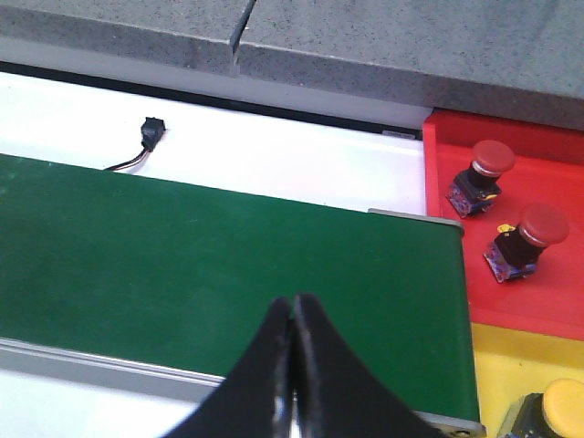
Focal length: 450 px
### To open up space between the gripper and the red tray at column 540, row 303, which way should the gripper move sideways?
Left

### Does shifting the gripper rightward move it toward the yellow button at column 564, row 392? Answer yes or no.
Yes

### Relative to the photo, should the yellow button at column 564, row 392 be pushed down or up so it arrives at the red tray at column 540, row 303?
Up

